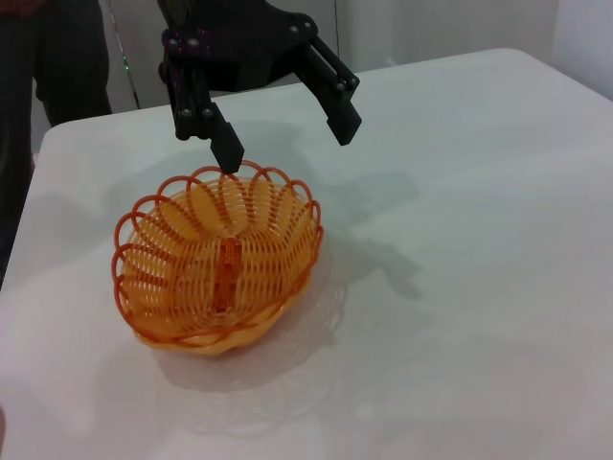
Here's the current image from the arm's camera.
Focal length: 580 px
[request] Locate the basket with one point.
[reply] x=172, y=250
